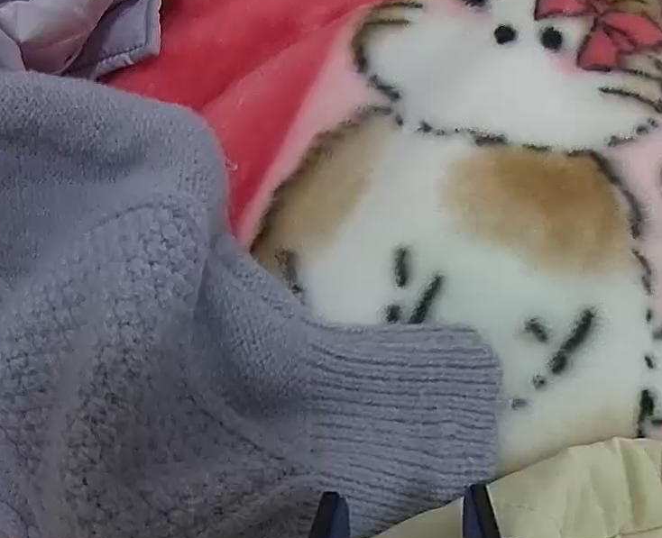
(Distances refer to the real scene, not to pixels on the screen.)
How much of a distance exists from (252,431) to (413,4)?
0.540 ft

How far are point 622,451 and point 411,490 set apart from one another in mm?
59

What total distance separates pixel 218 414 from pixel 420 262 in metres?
0.075

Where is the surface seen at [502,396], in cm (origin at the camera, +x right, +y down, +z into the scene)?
(4.7, 3.5, 14.6)

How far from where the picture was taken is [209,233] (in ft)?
0.492

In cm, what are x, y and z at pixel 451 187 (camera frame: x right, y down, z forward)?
(3.8, -2.7, 17.7)

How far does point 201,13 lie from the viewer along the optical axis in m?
0.224

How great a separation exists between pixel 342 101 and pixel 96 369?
116mm

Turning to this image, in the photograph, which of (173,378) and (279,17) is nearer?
(173,378)

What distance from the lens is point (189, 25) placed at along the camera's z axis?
0.222m

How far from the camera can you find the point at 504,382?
0.147m

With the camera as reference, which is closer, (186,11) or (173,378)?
(173,378)

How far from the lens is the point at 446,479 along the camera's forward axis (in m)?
0.136

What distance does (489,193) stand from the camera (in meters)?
0.174

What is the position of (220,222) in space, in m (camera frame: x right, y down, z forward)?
(-0.032, -0.014, 0.159)

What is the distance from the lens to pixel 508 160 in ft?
0.585

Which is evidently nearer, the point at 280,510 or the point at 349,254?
the point at 280,510

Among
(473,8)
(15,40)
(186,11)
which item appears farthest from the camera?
(186,11)

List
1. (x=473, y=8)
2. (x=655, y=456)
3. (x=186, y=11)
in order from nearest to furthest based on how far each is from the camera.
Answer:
(x=655, y=456), (x=473, y=8), (x=186, y=11)

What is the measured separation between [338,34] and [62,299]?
132mm

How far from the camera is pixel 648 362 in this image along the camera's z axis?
5.76 inches

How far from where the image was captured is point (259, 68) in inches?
7.74
